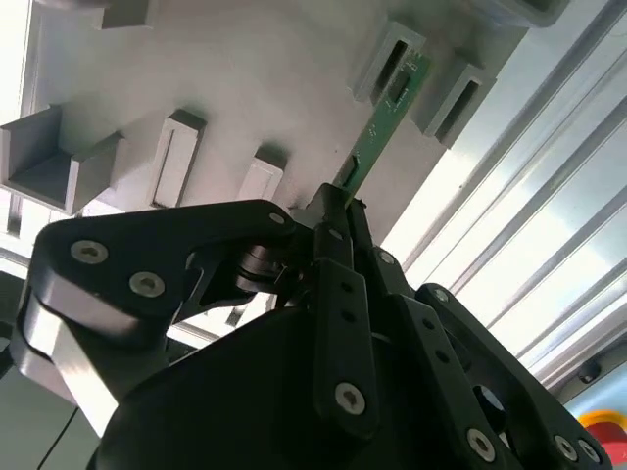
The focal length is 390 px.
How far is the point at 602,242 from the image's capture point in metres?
0.232

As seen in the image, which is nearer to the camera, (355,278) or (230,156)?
(355,278)

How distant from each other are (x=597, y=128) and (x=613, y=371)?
16.1cm

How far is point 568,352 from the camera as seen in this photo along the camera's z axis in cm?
28.1

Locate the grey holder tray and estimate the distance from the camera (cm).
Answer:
(177, 161), 20.5 cm

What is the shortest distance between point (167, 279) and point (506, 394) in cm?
8.6

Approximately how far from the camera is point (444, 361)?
0.284 ft

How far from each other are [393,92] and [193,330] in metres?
0.227

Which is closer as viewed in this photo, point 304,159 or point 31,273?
point 31,273

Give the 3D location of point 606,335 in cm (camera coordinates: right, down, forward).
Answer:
(20.7, 7.3, 27.0)

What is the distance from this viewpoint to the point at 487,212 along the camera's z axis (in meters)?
0.228

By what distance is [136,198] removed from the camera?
0.227 metres

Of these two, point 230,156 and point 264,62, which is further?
point 230,156

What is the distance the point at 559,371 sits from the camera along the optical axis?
0.958ft

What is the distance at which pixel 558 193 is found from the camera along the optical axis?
0.714ft

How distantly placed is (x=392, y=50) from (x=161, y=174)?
0.133 meters

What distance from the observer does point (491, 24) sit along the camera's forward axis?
0.171 meters

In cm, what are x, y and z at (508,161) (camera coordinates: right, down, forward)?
(10.7, -3.9, 21.0)
